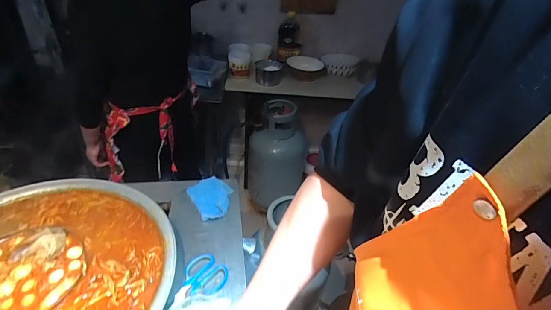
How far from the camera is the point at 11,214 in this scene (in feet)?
2.671

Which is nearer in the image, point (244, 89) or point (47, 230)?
point (47, 230)

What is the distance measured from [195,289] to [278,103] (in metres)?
1.211

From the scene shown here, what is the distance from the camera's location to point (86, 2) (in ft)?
3.760

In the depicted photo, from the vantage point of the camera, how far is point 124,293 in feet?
2.194

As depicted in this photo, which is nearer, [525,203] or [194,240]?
[525,203]

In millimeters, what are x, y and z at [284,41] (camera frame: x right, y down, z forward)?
(50, -654, 1862)

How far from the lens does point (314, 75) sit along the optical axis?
5.919 feet

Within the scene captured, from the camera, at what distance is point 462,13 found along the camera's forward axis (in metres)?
0.218

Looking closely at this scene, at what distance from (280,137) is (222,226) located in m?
0.864

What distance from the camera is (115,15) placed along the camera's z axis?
1221mm

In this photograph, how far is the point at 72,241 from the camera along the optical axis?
30.33 inches

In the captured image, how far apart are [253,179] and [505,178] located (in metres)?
1.638

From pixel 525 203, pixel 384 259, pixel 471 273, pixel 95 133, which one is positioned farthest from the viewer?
pixel 95 133

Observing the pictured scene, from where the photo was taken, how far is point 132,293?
67.0cm

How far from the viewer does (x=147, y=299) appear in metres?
0.659

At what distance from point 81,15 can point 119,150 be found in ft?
1.719

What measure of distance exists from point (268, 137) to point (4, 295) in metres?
1.196

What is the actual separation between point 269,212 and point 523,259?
90.7cm

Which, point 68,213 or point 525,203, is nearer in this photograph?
point 525,203

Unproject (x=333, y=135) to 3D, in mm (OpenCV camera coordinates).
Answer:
(71, -23, 396)

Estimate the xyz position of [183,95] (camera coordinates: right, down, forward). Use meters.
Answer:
(-0.369, -0.236, 1.295)

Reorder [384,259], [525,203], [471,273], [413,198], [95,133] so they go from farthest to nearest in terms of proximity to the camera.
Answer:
[95,133] > [384,259] > [413,198] > [471,273] > [525,203]
